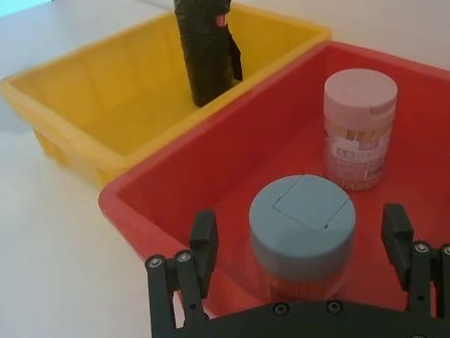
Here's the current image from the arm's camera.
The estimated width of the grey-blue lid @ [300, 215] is 4.5 centimeters.
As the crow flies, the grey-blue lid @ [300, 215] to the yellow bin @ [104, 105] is 29.3 centimeters.
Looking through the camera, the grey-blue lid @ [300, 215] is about 17.9 centimeters away.
